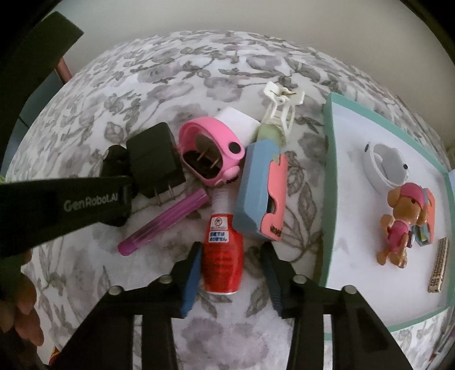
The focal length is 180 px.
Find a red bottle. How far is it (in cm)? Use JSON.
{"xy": [223, 256], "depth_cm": 10.4}
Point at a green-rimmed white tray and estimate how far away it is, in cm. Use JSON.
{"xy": [330, 171], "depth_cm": 13.0}
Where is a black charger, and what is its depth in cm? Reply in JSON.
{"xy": [155, 159], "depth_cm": 12.4}
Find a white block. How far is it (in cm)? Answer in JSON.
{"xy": [236, 122], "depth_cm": 13.3}
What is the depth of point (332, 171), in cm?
12.2
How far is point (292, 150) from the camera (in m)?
0.156
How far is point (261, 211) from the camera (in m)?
0.102
